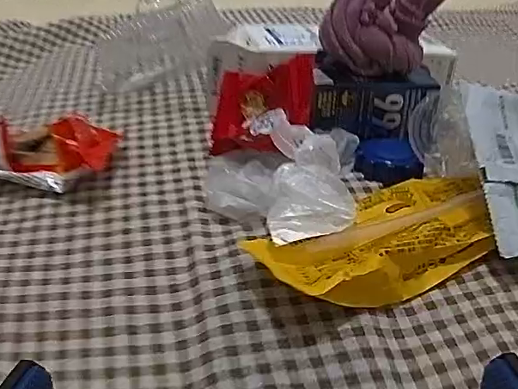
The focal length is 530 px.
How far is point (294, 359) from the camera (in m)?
0.247
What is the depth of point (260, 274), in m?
0.292
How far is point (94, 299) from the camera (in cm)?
27.6
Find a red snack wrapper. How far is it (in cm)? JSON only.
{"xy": [45, 155], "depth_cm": 36.8}
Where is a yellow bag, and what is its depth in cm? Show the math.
Pixel: (385, 239)
Endpoints: (358, 210), (393, 306)
Apparent span = √((393 − 358)² + (306 − 210)²) = 102 px
True span ≈ 5.6 cm
Depth = focal length × true span ÷ apparent span = 530 × 5.6 ÷ 102 = 29.1 cm
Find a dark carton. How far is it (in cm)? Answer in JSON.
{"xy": [370, 100], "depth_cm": 36.2}
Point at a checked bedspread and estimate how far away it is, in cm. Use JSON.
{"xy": [144, 341], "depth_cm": 25.5}
